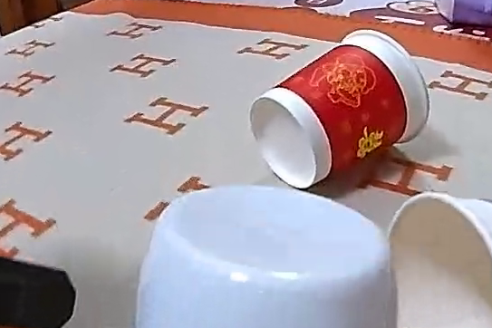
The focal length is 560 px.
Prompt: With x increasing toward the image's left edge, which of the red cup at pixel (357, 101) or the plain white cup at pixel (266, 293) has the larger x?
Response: the plain white cup

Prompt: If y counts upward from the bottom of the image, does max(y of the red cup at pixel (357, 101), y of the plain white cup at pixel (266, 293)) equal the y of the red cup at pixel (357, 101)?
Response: yes

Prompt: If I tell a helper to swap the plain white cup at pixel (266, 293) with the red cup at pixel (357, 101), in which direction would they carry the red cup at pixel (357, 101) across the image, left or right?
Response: left

